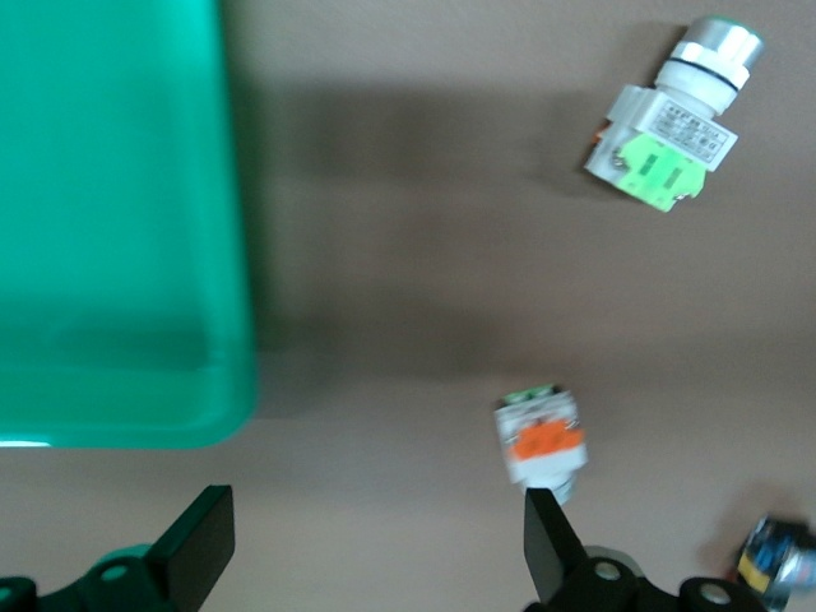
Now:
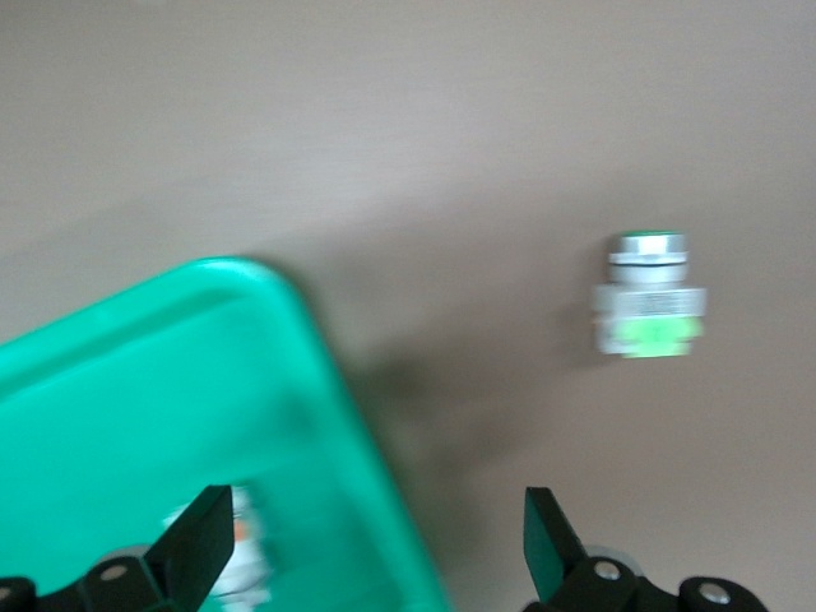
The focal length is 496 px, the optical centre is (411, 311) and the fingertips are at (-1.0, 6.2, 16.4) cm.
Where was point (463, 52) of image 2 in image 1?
out of view
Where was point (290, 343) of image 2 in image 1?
out of view
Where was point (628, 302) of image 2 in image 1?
[666, 113]
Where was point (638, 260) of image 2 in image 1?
[706, 62]
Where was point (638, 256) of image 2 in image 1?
[710, 57]
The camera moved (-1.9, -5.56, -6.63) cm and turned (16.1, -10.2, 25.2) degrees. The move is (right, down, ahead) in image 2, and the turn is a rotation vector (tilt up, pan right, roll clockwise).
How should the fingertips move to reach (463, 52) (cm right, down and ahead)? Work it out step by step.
In image 1: out of view, so can't triangulate
Estimated depth ≈ 23.7 cm
Right of the camera = (x - centre x) * depth / focal length = (463 - 411) * 23.7 / 496 = 2.5 cm
Down from the camera = (y - centre y) * depth / focal length = (52 - 311) * 23.7 / 496 = -12.4 cm
Offset = (right, down, depth) - fingertips = (2.5, -12.4, 23.7) - (-1.0, 6.2, 16.4) = (3.5, -18.6, 7.3) cm
Would the fingertips close on that exact spot? no
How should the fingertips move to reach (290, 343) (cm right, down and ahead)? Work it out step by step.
In image 1: out of view, so can't triangulate
Estimated depth ≈ 23.5 cm
Right of the camera = (x - centre x) * depth / focal length = (290 - 411) * 23.5 / 496 = -5.7 cm
Down from the camera = (y - centre y) * depth / focal length = (343 - 311) * 23.5 / 496 = 1.5 cm
Offset = (right, down, depth) - fingertips = (-5.7, 1.5, 23.5) - (-1.0, 6.2, 16.4) = (-4.7, -4.7, 7.1) cm
Would the fingertips close on that exact spot? no
